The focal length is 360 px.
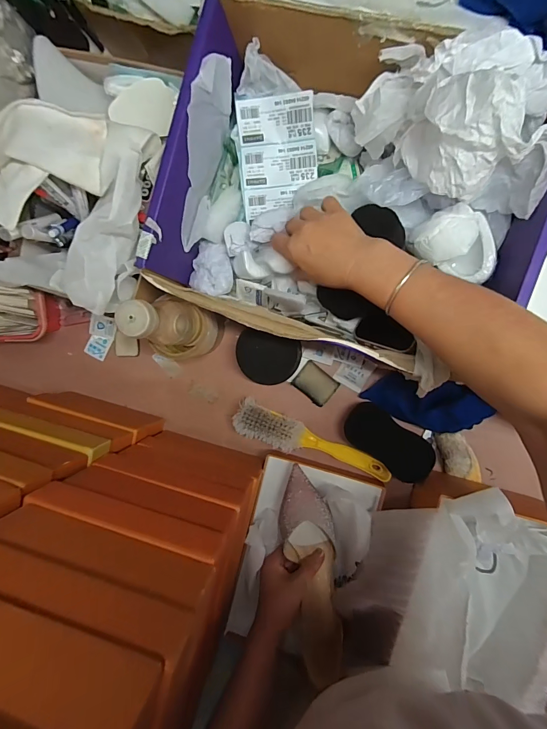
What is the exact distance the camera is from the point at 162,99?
0.444 meters

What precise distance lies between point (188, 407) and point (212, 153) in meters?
0.354

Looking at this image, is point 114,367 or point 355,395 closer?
point 355,395

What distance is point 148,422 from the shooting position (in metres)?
0.540

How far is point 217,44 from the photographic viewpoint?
399mm

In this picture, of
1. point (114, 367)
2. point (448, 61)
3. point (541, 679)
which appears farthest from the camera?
point (114, 367)

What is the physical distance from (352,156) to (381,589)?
0.557 metres

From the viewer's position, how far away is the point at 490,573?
48.6 centimetres

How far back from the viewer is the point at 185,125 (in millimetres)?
386

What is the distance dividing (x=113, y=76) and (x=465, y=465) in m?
0.684

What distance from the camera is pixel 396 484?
0.519 m

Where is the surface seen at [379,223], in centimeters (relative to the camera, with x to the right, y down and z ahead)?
(12.0, -15.9, 40.2)

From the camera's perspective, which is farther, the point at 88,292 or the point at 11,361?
the point at 11,361

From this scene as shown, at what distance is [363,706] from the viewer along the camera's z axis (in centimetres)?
29.5

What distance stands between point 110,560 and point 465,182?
43.9 cm

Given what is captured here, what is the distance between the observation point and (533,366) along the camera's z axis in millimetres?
251

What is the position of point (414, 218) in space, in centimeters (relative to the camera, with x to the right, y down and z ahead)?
(16.4, -17.1, 41.7)

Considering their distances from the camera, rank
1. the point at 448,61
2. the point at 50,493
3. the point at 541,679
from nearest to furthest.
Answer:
1. the point at 50,493
2. the point at 448,61
3. the point at 541,679

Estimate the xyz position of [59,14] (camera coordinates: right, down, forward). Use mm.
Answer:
(-272, -444, 452)

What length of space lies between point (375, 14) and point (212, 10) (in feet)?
0.552

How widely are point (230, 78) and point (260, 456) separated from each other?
497 mm

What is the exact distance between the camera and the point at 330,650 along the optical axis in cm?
45.8
